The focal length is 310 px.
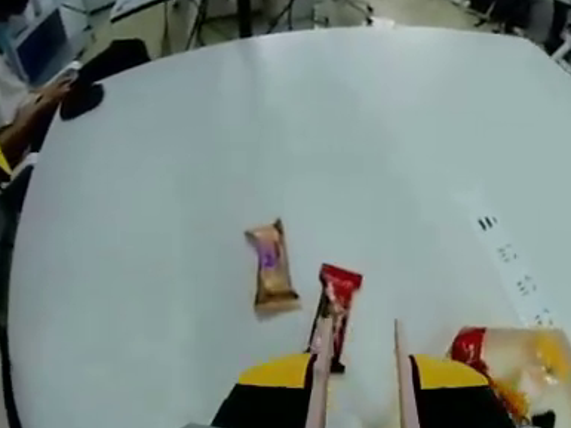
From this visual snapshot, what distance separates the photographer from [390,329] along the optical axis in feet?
0.799

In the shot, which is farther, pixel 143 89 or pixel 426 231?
pixel 143 89

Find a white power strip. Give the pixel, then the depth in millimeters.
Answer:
[512,261], 263 millimeters

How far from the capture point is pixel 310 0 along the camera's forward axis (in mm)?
2085

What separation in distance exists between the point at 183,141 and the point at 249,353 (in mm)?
270

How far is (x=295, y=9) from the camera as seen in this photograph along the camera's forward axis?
2.130 metres

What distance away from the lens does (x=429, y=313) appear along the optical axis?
247 mm

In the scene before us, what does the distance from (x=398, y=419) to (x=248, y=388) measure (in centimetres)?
19.1

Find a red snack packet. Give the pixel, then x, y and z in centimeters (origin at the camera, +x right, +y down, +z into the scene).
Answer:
(334, 310), at (3.8, 7.9, 24.5)

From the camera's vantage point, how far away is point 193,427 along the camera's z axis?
6.2 centimetres

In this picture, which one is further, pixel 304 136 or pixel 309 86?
pixel 309 86

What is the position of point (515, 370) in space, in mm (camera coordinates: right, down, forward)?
(189, 142, 192)

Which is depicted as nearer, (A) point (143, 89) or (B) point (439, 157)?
(B) point (439, 157)

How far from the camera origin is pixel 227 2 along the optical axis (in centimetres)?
237.9

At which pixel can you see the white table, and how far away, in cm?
[329, 139], 37.0 cm

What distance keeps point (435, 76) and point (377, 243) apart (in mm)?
349

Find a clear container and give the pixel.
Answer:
[546, 387]

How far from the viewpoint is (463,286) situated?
0.841 feet

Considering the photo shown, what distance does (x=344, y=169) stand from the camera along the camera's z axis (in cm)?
34.3

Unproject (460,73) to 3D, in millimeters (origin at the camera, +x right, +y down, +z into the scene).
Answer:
(301, -259, 459)

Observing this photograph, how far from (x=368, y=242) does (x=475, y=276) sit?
0.113 meters
